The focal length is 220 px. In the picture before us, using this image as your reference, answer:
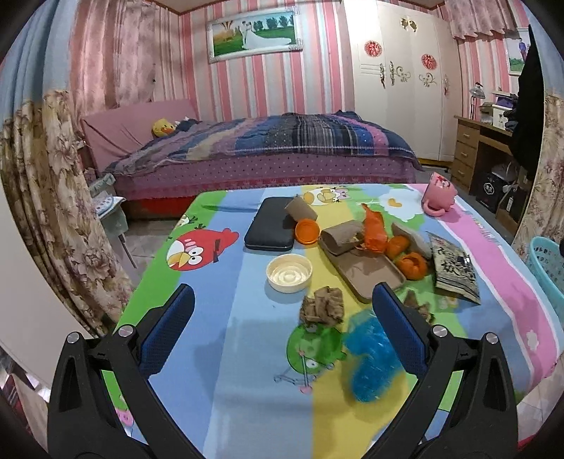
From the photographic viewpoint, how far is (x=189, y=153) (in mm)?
1202

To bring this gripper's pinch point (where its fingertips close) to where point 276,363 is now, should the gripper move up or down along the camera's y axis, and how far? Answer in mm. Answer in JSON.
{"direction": "down", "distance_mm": 105}

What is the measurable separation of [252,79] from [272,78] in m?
0.284

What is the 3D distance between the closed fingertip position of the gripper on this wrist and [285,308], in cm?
13.6

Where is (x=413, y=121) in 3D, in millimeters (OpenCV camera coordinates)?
(1579, -1241, 2058)

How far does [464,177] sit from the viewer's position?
159.6cm

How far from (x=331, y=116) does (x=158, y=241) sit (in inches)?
79.15

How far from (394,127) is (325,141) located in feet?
5.497

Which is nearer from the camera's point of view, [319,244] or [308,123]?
[319,244]

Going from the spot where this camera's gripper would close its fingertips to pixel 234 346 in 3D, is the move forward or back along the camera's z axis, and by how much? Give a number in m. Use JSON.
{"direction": "forward", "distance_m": 0.077}

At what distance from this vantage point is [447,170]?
2108mm

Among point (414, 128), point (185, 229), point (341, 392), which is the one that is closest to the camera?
point (341, 392)

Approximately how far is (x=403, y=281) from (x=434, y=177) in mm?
276

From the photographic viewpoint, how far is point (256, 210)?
0.454 metres

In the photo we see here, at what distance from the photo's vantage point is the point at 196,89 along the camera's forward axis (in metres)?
2.625

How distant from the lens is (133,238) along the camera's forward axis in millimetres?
1343

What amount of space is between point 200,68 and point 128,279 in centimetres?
310.8

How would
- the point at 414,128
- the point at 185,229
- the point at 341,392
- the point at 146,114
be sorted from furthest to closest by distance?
the point at 414,128, the point at 146,114, the point at 185,229, the point at 341,392

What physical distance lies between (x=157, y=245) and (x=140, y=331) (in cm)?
140.4

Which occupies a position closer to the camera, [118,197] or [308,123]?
[118,197]

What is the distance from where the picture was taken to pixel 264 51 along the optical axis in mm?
2291

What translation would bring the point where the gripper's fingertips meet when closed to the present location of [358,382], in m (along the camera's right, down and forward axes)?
(0.068, 0.104, 0.016)

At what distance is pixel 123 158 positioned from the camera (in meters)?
1.375

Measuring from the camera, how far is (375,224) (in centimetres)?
31.0

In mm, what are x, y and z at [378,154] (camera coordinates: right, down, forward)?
(516, -375, 1044)

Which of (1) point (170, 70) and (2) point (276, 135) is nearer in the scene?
(2) point (276, 135)

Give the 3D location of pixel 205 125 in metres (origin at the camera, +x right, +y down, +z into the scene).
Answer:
(-0.991, -1.287, 2.506)
